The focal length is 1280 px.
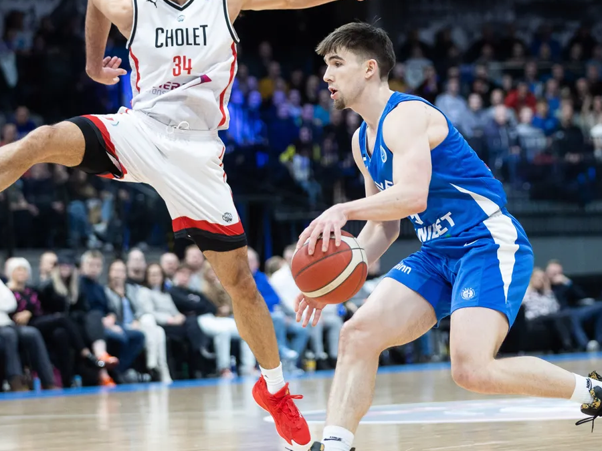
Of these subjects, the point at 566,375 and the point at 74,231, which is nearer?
the point at 566,375

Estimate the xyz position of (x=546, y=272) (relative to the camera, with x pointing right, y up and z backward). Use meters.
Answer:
(3.15, -0.60, -16.54)

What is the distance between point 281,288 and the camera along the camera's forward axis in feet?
48.1

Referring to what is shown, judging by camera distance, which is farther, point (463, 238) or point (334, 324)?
point (334, 324)

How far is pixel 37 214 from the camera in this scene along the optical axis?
571 inches

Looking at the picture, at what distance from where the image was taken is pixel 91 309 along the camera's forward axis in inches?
524

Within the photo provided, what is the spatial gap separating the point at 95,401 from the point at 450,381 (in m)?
3.33

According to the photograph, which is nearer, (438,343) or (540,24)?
(438,343)

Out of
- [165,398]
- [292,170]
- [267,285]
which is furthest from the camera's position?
[292,170]

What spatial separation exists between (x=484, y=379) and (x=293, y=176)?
12.5 metres

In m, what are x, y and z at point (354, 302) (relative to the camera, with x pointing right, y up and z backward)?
(0.64, -0.92, -15.37)

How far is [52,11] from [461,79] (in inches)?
278

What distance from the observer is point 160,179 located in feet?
19.7

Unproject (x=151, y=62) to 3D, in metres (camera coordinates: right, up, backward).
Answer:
(-0.71, 0.77, -6.05)

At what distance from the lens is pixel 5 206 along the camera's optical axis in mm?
14249

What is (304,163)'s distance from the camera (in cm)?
1763

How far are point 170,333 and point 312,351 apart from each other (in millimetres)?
1973

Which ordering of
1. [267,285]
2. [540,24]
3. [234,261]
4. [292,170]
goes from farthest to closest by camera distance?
[540,24] > [292,170] > [267,285] > [234,261]

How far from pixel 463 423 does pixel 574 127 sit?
38.0ft

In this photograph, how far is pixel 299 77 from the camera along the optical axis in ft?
67.1

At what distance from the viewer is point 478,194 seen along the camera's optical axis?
17.3ft

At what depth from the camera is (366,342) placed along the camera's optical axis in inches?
200

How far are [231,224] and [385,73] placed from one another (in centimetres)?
126
